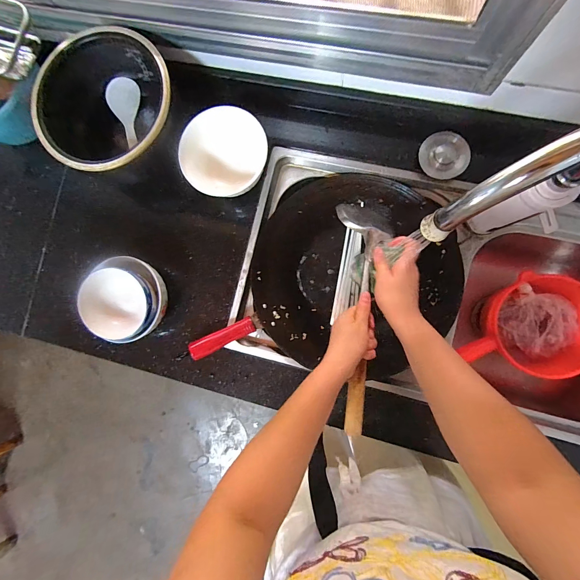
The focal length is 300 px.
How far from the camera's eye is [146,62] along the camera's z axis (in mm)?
549

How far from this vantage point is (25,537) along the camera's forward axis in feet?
4.771

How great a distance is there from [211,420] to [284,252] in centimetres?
107.4

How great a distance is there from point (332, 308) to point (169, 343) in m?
0.326

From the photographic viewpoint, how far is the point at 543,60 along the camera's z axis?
0.379m

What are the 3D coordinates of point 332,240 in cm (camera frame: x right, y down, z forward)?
(9.0, -10.4, 62.4)

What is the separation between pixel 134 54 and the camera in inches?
20.92

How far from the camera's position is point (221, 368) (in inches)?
22.23

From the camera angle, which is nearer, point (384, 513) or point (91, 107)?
point (384, 513)

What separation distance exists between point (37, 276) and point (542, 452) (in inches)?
33.63

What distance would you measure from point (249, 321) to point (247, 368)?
0.092m

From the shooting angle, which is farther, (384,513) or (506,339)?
(506,339)

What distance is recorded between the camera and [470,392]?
34.3 cm

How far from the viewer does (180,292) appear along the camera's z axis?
580mm

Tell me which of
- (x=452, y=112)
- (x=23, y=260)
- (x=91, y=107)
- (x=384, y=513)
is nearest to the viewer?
(x=384, y=513)

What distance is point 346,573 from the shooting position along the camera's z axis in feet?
0.759

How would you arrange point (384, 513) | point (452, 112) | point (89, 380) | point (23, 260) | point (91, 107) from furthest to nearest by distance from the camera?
point (89, 380)
point (23, 260)
point (91, 107)
point (452, 112)
point (384, 513)

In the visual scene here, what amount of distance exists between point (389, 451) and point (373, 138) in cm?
61.3

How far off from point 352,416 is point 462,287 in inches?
11.72

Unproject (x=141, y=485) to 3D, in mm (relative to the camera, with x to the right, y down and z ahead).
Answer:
(-683, 897, 1372)

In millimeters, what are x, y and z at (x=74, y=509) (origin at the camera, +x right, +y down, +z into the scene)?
(-1048, 1070, 1457)

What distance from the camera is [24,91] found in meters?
0.530

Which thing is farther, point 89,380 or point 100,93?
point 89,380
